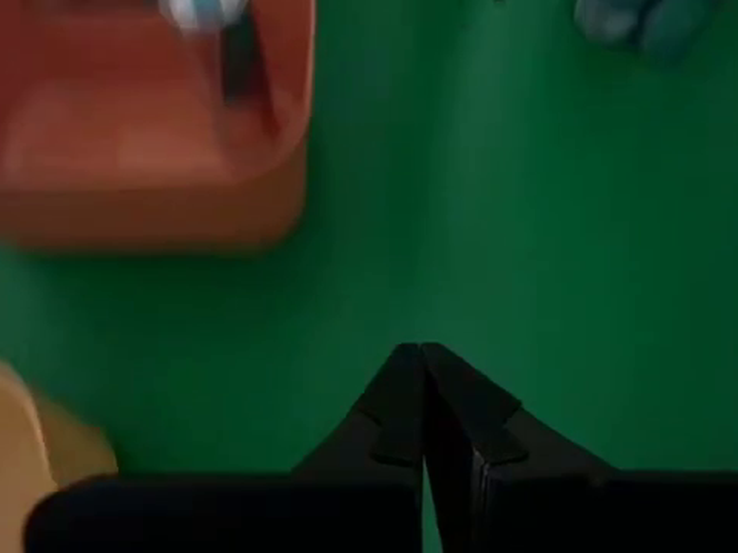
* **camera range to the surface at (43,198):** 29 cm
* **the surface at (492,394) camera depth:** 8 cm
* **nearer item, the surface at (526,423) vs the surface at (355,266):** the surface at (526,423)
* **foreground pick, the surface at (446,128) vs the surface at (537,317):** the surface at (537,317)
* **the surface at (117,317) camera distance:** 35 cm
